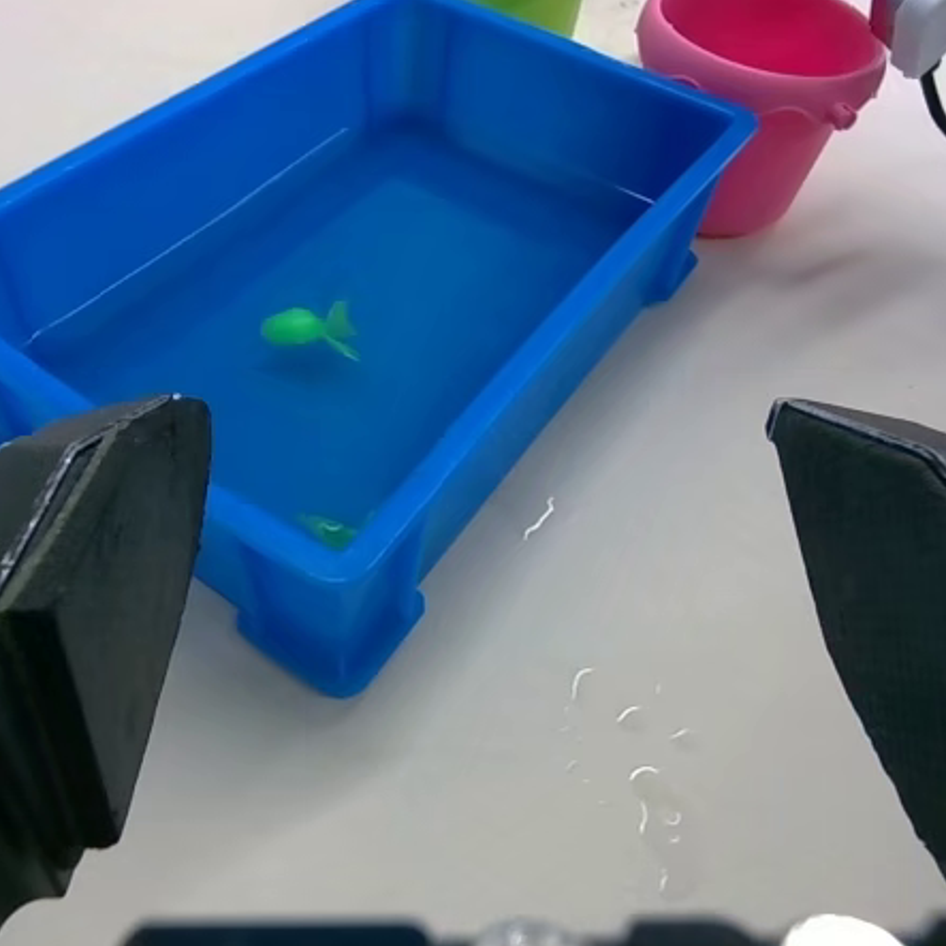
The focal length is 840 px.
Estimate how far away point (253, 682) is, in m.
0.214
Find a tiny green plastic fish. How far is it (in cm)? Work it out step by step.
Pixel: (297, 325)
Edges: (270, 316), (354, 331)
Size in the image = √((354 - 270)² + (331 - 316)²) = 85 px
Real size ≈ 2.9 cm
Distance = focal length · real size / size in the image = 840 · 2.9 / 85 = 28.7 cm
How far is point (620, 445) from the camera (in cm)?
28.4
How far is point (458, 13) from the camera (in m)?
0.346
